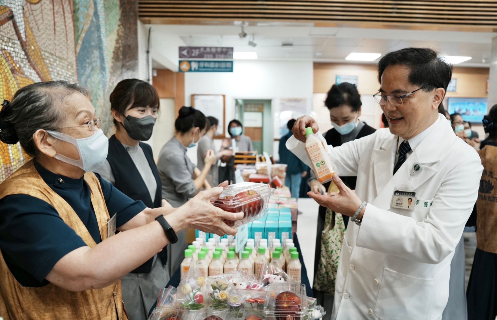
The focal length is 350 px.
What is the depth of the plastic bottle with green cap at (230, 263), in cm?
196.9
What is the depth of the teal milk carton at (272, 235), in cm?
238.3
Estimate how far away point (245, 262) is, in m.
1.933
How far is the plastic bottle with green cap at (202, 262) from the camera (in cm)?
189.7
